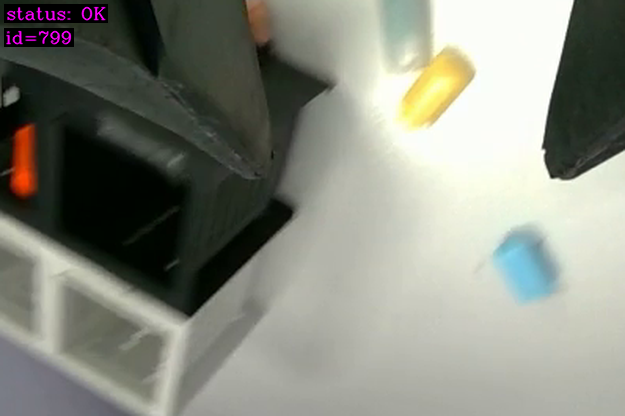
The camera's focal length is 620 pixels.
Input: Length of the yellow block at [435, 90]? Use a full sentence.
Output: Along its longest axis, the yellow block at [435, 90] measures 51 millimetres.
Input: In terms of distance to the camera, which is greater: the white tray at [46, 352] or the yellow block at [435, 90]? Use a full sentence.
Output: As for the white tray at [46, 352] and the yellow block at [435, 90], the farther away is the white tray.
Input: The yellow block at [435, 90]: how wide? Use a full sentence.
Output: The physical width of the yellow block at [435, 90] comes out to 24 millimetres.
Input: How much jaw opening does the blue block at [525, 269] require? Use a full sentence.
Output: For the blue block at [525, 269], the width is 30 millimetres.
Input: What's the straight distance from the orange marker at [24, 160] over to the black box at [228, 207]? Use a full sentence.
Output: Measured in 3D, the distance from the orange marker at [24, 160] to the black box at [228, 207] is 116 millimetres.
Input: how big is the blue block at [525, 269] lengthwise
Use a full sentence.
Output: Tip to tip, the blue block at [525, 269] measures about 44 millimetres.
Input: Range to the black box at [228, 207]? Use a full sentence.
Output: In camera coordinates, the black box at [228, 207] has a depth of 322 millimetres.
